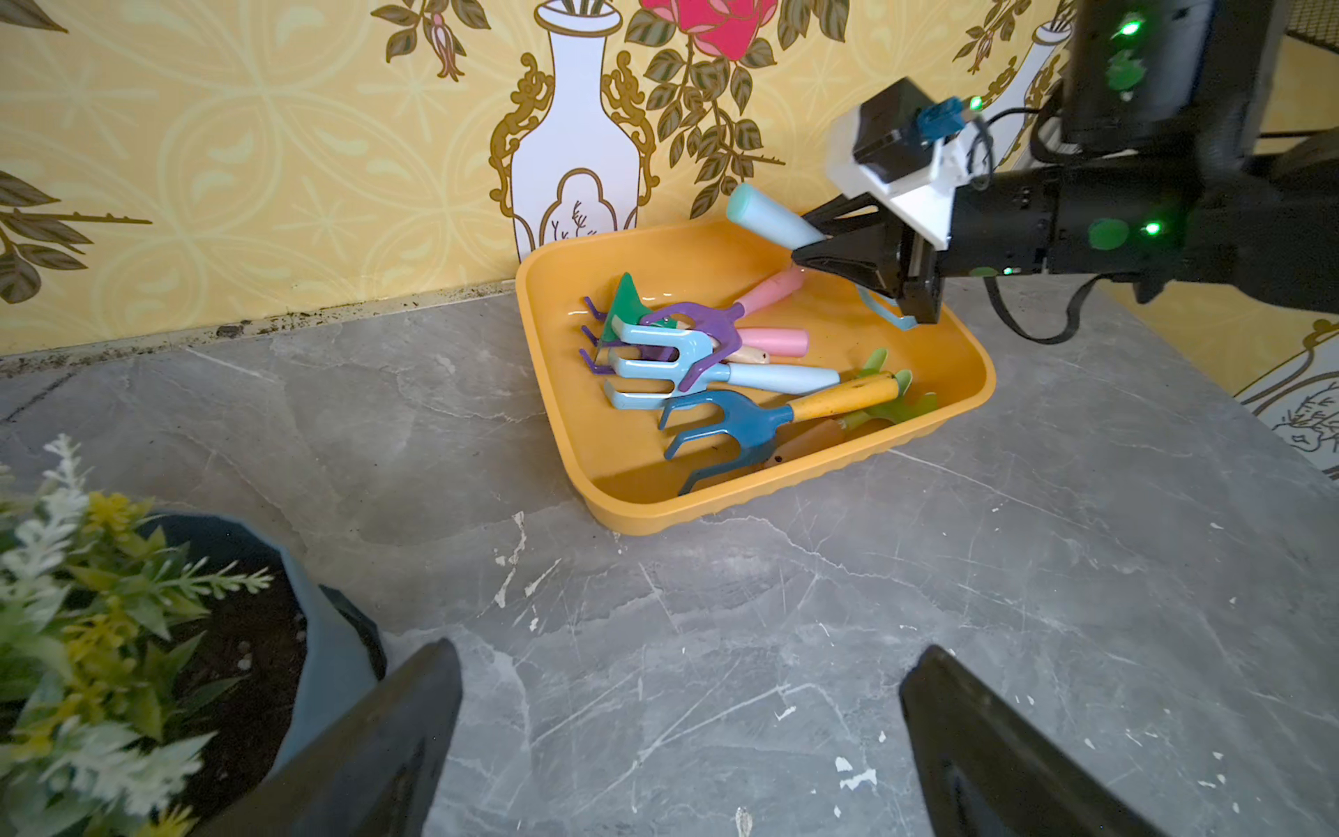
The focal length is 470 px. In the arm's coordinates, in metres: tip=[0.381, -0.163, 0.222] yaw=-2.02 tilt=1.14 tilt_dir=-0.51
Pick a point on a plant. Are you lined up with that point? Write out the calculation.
Plant: at (140, 649)
Where the gripper would land, going straight down: (621, 752)
Offset right in the picture ~ -0.151 m
Offset up in the picture ~ 0.012 m
Picture right, in the arm's axes = (cos(yaw), sin(yaw)) = (cos(-2.02), sin(-2.02)) = (-0.434, -0.901)
Picture up, in the arm's axes = (-sin(yaw), cos(yaw)) = (0.901, -0.434)
Move = offset right * picture right + offset up * picture up = -0.151 * (-0.434, -0.901) + 0.012 * (0.901, -0.434) = (0.076, 0.131) m
Target = tip + move = (0.381, -0.163) + (0.076, 0.131) = (0.457, -0.032) m
Distance to move = sqrt(0.076**2 + 0.131**2) = 0.151 m
Lined up (within 0.02 m)? 0.151 >= 0.02, so no
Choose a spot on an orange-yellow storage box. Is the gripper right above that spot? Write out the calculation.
Orange-yellow storage box: at (720, 499)
Where the gripper would land, going straight down: (621, 752)
Offset right in the picture ~ 0.051 m
Offset up in the picture ~ 0.119 m
Picture right, in the arm's axes = (cos(yaw), sin(yaw)) = (cos(-2.02), sin(-2.02)) = (-0.434, -0.901)
Picture up, in the arm's axes = (-sin(yaw), cos(yaw)) = (0.901, -0.434)
Move = offset right * picture right + offset up * picture up = 0.051 * (-0.434, -0.901) + 0.119 * (0.901, -0.434) = (0.085, -0.098) m
Target = tip + move = (0.381, -0.163) + (0.085, -0.098) = (0.466, -0.261) m
Distance to move = sqrt(0.085**2 + (-0.098)**2) = 0.130 m
Lined up (within 0.02 m)? 0.130 >= 0.02, so no
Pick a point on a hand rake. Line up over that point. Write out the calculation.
Hand rake: at (773, 215)
Where the gripper would land, going straight down: (621, 752)
Offset right in the picture ~ 0.073 m
Offset up in the picture ~ 0.261 m
Picture right, in the arm's axes = (cos(yaw), sin(yaw)) = (cos(-2.02), sin(-2.02)) = (-0.434, -0.901)
Picture up, in the arm's axes = (-sin(yaw), cos(yaw)) = (0.901, -0.434)
Move = offset right * picture right + offset up * picture up = 0.073 * (-0.434, -0.901) + 0.261 * (0.901, -0.434) = (0.203, -0.179) m
Target = tip + move = (0.381, -0.163) + (0.203, -0.179) = (0.584, -0.342) m
Distance to move = sqrt(0.203**2 + (-0.179)**2) = 0.271 m
Lined up before moving (within 0.02 m)? 0.271 >= 0.02, so no
